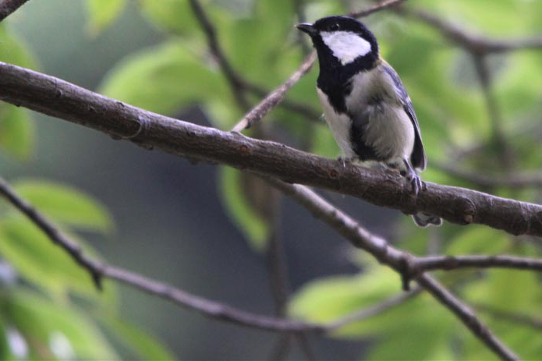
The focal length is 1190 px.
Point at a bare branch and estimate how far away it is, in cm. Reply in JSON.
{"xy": [539, 178], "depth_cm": 89.2}
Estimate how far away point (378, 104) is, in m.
0.720
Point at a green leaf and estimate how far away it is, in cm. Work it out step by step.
Pixel: (164, 80)
Opposite edges: (104, 80), (223, 80)
Span in the image = 223 - 104 = 119 px
Physical span: about 8.4 cm
Depth = focal length * physical span / span in the image = 1190 * 8.4 / 119 = 84.0 cm
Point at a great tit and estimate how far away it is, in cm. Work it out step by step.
Pixel: (367, 102)
Opposite edges: (323, 19), (432, 224)
Span in the image = sqrt((432 - 323)^2 + (224 - 19)^2) = 232 px
Physical span: about 14.1 cm
Depth = focal length * physical span / span in the image = 1190 * 14.1 / 232 = 72.3 cm
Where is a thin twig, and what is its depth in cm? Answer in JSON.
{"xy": [540, 265], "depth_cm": 62.9}
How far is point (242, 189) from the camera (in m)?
0.879
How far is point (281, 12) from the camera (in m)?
0.878
